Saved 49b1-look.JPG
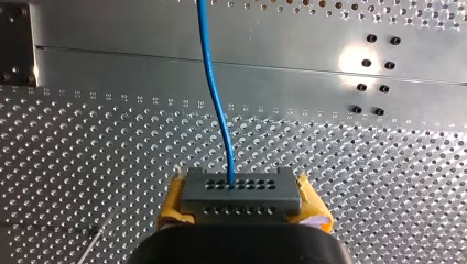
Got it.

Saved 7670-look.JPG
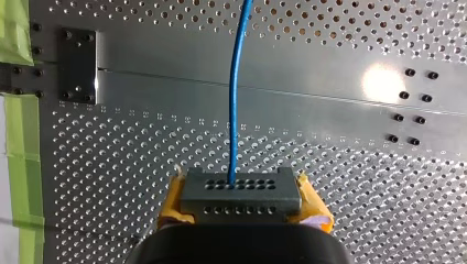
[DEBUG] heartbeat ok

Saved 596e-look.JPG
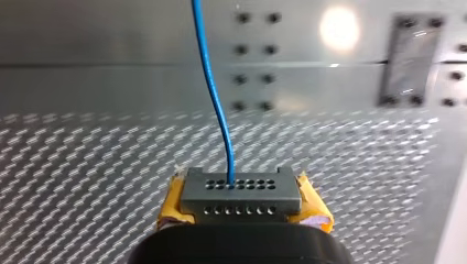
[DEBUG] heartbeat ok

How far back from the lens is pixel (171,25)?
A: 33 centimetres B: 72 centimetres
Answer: A: 33 centimetres
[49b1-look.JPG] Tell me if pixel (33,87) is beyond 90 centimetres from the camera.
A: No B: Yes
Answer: A: No
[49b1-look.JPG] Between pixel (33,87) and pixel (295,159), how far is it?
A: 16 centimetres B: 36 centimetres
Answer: B: 36 centimetres
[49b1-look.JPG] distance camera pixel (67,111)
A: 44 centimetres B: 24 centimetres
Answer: A: 44 centimetres
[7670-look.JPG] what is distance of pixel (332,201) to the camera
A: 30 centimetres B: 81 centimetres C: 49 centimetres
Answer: C: 49 centimetres
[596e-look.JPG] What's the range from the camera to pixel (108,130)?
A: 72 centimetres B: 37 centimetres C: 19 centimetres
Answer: B: 37 centimetres
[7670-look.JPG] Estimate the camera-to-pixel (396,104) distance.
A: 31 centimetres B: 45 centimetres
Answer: B: 45 centimetres
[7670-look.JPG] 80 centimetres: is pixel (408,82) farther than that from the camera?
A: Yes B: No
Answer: B: No
